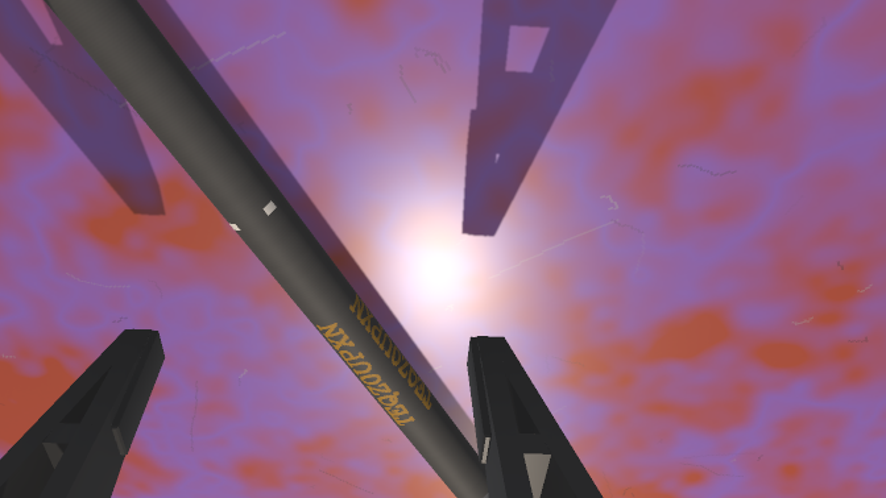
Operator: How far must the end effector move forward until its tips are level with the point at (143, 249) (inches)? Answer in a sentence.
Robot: The along-axis distance from the fingertips to the point at (143, 249) works out to 0.7 inches.
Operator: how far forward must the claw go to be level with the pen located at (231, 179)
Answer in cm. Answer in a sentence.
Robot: Depth-wise, along the approach, the pen located at (231, 179) lies in front of the fingers by 0.8 centimetres.
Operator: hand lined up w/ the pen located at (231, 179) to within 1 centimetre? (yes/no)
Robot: no
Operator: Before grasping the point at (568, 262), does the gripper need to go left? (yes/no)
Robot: no
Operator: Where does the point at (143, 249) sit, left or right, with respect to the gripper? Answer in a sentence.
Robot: To grasp the point at (143, 249), the jaws have to slide left.
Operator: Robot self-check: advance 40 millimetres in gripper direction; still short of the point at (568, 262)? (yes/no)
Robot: no
